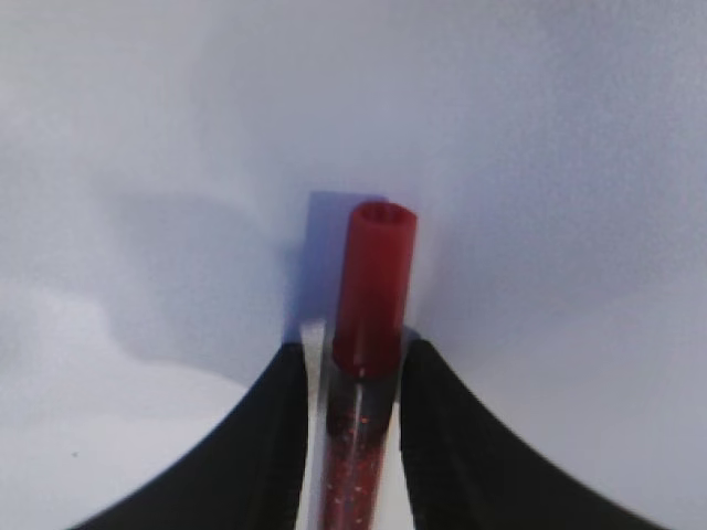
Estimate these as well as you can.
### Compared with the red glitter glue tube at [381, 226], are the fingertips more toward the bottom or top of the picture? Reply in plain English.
The fingertips are nearer the bottom of the picture than the red glitter glue tube at [381, 226].

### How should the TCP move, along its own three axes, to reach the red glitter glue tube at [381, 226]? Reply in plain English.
To get to the red glitter glue tube: 0.5cm right, 3.8cm up and 1.4cm back.

